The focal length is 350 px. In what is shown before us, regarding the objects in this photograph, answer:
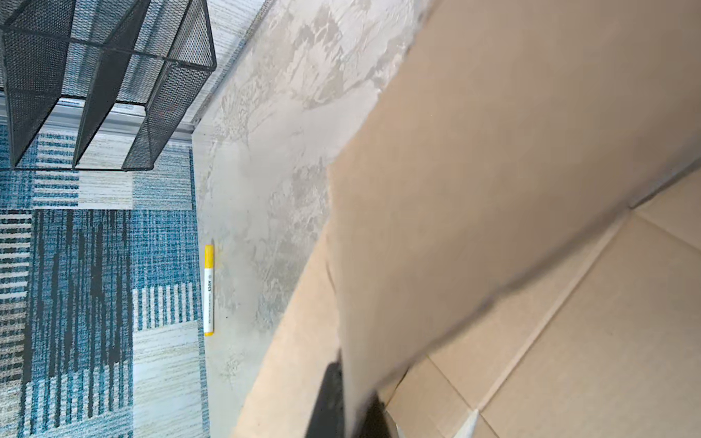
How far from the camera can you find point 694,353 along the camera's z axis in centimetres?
14.3

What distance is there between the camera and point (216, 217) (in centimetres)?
60.3

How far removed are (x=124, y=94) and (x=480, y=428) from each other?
27.21 inches

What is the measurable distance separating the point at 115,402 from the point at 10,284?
24.6 centimetres

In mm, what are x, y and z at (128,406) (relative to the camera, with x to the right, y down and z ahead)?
(-380, 297, 619)

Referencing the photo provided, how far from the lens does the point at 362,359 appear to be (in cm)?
9.0

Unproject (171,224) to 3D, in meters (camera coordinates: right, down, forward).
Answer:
(-0.371, 0.008, 0.721)

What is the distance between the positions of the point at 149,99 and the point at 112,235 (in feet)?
0.814

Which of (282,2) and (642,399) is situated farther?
(282,2)

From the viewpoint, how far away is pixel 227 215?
562 mm

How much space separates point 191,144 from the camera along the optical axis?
0.714 m

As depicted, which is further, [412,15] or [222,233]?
[222,233]

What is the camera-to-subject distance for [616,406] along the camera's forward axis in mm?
161

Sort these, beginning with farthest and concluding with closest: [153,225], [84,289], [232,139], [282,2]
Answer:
[153,225]
[84,289]
[232,139]
[282,2]

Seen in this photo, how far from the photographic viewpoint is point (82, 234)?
0.625 m

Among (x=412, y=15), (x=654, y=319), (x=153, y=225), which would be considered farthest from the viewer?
(x=153, y=225)

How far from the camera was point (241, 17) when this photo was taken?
1.604 feet

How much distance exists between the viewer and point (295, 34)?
1.313 ft

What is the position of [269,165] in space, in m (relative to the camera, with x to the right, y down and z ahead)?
(-0.107, -0.067, 0.453)

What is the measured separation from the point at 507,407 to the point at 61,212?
73.6cm

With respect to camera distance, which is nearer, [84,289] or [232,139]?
[232,139]

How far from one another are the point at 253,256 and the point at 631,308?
422 millimetres

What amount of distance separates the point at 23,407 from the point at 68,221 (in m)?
0.270
